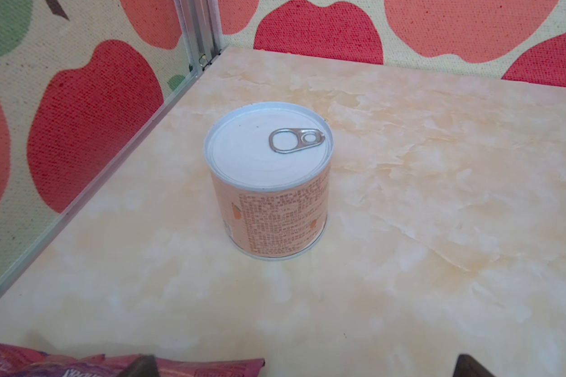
> Ignore everything else; how wide is the small round can (metres)? Format: JSON
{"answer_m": 0.064}
> Longest visible extent of the small round can (metres)? Format: JSON
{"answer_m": 0.095}
